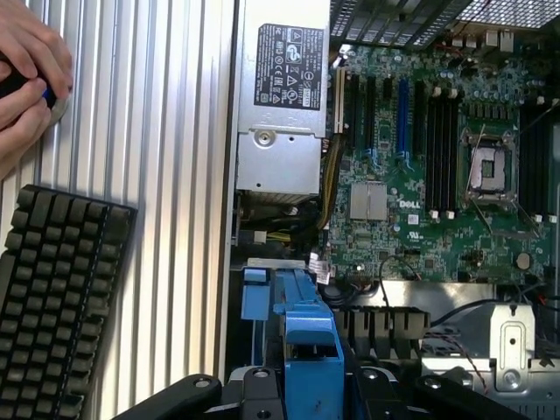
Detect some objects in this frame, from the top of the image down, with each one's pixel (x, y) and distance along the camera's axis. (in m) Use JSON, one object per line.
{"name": "green motherboard", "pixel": [446, 167], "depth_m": 0.417}
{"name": "black keyboard", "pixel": [61, 264], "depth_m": 0.363}

